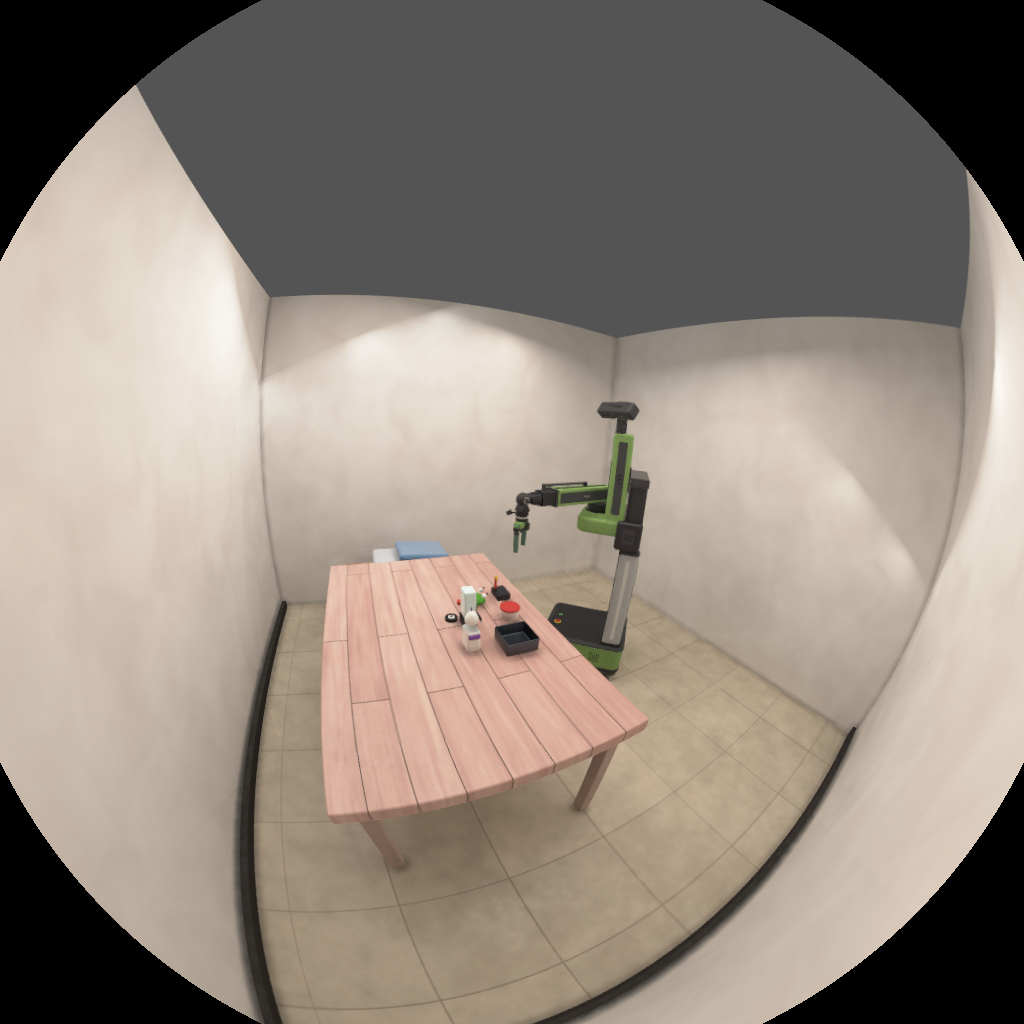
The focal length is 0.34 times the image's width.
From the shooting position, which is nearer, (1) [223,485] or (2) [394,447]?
(1) [223,485]

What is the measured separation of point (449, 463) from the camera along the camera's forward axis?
2859mm

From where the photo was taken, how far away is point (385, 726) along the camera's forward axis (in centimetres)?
85.0

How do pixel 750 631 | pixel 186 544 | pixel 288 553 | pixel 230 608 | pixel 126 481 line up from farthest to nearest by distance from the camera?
pixel 288 553
pixel 750 631
pixel 230 608
pixel 186 544
pixel 126 481

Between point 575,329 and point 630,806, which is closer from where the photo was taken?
point 630,806

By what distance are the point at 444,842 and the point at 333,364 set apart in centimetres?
303.4

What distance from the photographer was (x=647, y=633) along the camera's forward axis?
8.562ft

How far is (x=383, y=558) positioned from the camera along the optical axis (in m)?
2.382

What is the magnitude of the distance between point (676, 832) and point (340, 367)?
139.82 inches

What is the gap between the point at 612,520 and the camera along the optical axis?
186.6 cm

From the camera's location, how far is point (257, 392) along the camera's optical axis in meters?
1.964

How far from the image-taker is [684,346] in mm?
2457

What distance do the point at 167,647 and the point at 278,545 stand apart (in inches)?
71.85

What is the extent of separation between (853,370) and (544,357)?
8.364ft

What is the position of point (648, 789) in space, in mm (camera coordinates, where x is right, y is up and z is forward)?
(673, -1369, 1210)

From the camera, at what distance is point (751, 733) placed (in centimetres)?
143.4

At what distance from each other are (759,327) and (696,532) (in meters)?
1.719

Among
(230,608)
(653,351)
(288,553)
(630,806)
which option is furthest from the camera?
(653,351)

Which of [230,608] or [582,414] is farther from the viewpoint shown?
[582,414]

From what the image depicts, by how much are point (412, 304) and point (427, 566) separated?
2053 millimetres

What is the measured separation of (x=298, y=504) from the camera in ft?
7.864

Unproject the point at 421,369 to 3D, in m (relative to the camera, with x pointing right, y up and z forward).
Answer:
(-0.729, 1.148, 2.541)

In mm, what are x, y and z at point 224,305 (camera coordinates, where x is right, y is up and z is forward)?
(-1525, 1096, 1127)
